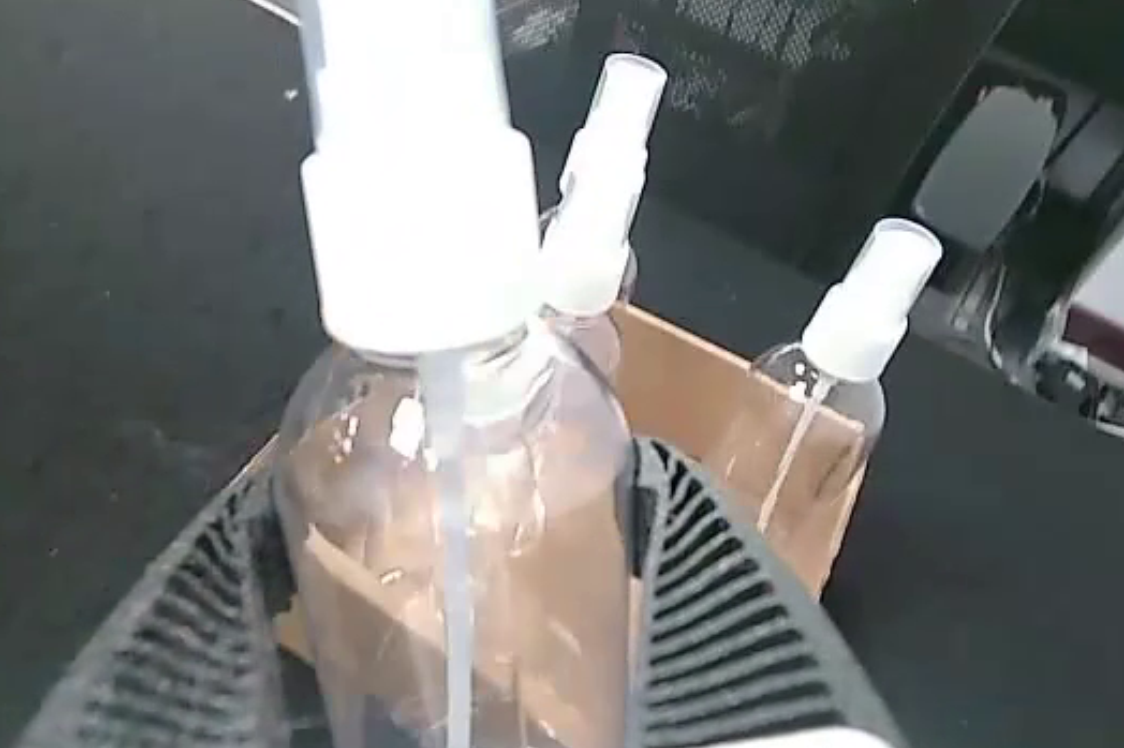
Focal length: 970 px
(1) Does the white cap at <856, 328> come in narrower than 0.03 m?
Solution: yep
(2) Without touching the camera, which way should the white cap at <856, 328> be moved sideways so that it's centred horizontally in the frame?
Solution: left
